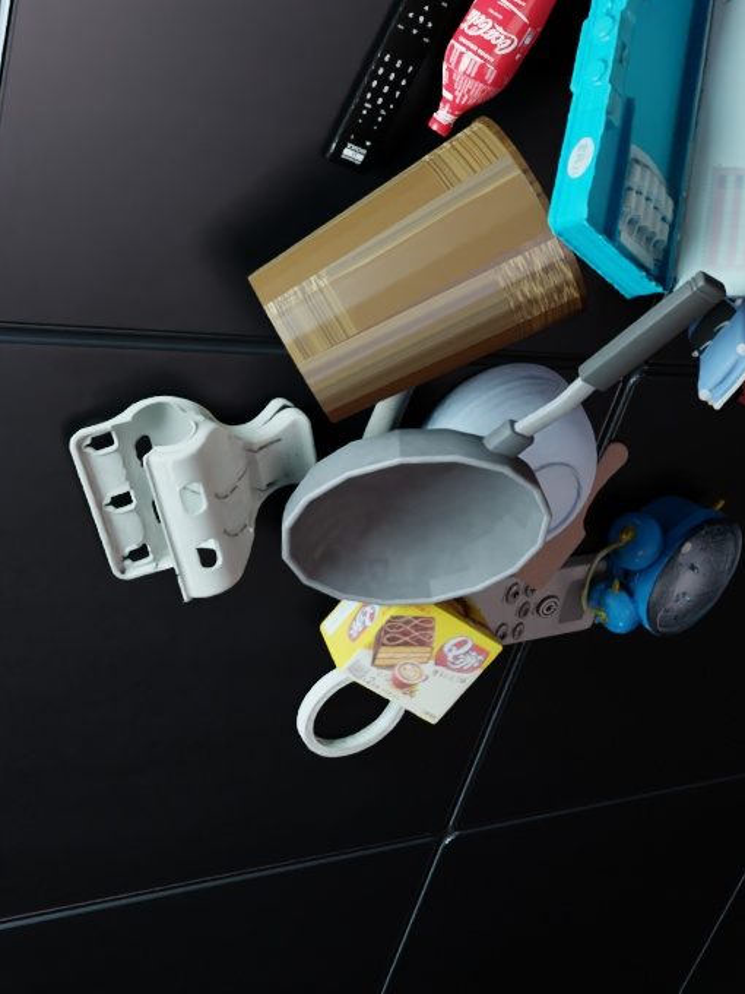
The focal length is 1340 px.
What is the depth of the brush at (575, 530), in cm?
107.4
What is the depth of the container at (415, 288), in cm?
80.6
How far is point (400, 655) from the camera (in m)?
0.984
